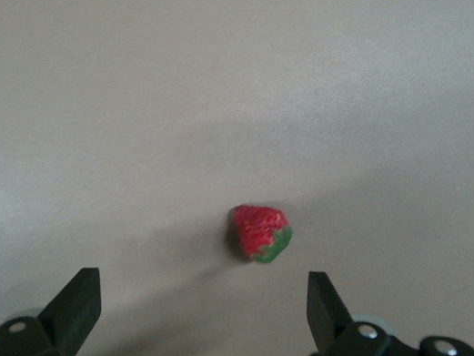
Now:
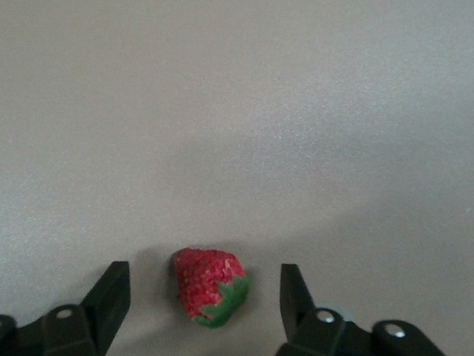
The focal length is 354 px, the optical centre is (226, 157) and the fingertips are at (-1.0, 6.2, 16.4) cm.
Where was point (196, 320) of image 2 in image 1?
[254, 257]
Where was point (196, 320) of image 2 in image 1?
[254, 256]
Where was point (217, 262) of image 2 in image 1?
[271, 215]
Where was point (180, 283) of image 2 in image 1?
[240, 230]
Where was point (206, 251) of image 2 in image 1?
[259, 207]
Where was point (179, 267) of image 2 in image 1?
[239, 218]
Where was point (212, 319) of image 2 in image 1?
[267, 255]
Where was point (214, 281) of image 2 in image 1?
[269, 228]
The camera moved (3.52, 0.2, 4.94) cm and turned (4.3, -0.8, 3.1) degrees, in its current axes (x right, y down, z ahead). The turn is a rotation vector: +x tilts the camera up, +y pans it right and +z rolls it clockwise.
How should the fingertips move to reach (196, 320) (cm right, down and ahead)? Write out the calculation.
Match in image 1: (254, 257)
Lens distortion: small
Without the rotation = (254, 257) rotated by (-4.3, 0.8, -3.1) degrees = (266, 285)
Disparity in x = 266 - 196 = 70 px
Pixels from centre = 266 - 226 = 40 px
Depth = (focal length * move right - pixels from centre * move ahead) / disparity = (354 * 3.52 - 40 * 4.94) / 70 = (1246.08 - 197.6) / 70 = 1048.48 / 70 = 15.0 cm
Right of the camera = (x - centre x) * depth / focal length = (196 - 226) * 15.0 / 354 = -1.3 cm
Down from the camera = (y - centre y) * depth / focal length = (320 - 157) * 15.0 / 354 = 6.9 cm
From the fingertips = (right, down, depth) - fingertips = (-1.3, 6.9, 15.0) - (-1.0, 6.2, 16.4) = (-0.3, 0.7, -1.4) cm
Is that point where the fingertips would close? yes
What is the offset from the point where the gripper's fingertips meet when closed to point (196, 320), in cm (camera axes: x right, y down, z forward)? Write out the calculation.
Match in image 1: (254, 256)
Lens distortion: small
Without the rotation = (254, 256) rotated by (-4.3, 0.8, -3.1) degrees = (266, 284)
Disparity in x = 266 - 196 = 70 px
Pixels from centre = 266 - 226 = 40 px
Depth = (focal length * move right - pixels from centre * move ahead) / disparity = (354 * 3.52 - 40 * 4.94) / 70 = (1246.08 - 197.6) / 70 = 1048.48 / 70 = 15.0 cm
Right of the camera = (x - centre x) * depth / focal length = (196 - 226) * 15.0 / 354 = -1.3 cm
Down from the camera = (y - centre y) * depth / focal length = (320 - 157) * 15.0 / 354 = 6.9 cm
From the fingertips = (right, down, depth) - fingertips = (-1.3, 6.9, 15.0) - (-1.0, 6.2, 16.4) = (-0.3, 0.7, -1.4) cm
Is that point where the fingertips would close? yes
